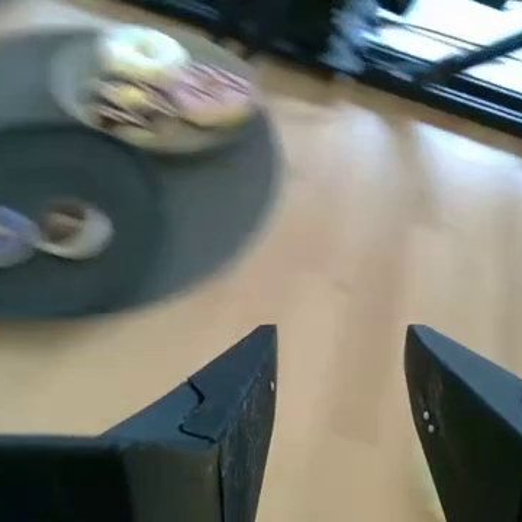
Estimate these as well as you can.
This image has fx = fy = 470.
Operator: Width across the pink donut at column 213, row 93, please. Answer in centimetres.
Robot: Somewhere near 8.0 centimetres.
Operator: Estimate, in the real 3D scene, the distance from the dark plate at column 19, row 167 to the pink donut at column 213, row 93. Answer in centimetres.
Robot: It's about 19.6 centimetres.
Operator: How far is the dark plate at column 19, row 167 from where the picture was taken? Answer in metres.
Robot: The depth is 0.401 metres.
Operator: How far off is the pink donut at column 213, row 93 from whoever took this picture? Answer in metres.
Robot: Roughly 0.478 metres.
